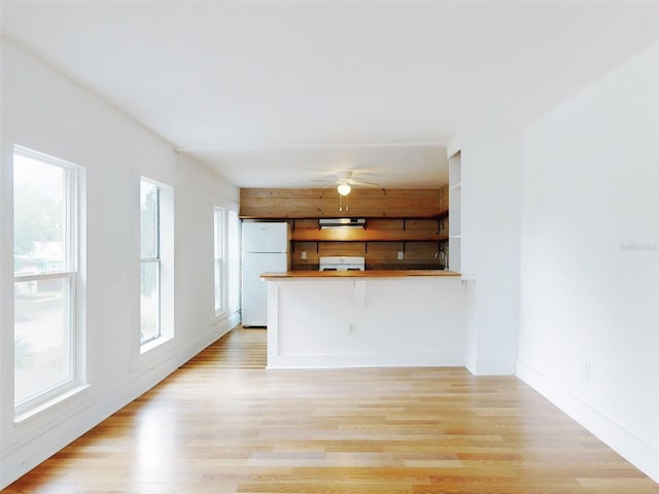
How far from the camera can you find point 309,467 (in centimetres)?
230

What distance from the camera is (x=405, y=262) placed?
7.05 m

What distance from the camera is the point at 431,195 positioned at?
6871 millimetres

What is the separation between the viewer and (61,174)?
105 inches

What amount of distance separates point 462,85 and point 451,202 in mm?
1898

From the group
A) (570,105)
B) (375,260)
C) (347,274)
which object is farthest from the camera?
(375,260)

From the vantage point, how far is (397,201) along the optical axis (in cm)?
689

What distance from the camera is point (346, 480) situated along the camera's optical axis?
218cm

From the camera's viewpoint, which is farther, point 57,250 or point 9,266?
point 57,250

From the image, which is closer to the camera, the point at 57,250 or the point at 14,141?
the point at 14,141

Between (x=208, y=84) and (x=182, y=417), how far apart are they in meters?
2.38

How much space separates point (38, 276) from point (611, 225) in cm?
355

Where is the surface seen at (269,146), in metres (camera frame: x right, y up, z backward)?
(-0.61, 1.02, -4.08)

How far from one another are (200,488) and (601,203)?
9.75 ft

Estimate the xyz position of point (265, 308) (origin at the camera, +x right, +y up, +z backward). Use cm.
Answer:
(-102, -97, -637)

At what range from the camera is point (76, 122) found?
2.65m

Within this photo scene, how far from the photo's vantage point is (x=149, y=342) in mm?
3873

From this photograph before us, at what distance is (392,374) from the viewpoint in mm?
4004

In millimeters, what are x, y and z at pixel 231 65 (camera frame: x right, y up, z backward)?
(-576, 1064, -2352)

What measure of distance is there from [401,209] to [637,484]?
16.8 feet

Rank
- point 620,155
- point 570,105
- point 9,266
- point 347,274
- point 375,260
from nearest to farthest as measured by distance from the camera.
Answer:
point 9,266
point 620,155
point 570,105
point 347,274
point 375,260

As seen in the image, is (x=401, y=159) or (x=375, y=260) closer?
(x=401, y=159)

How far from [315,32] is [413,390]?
2.91m
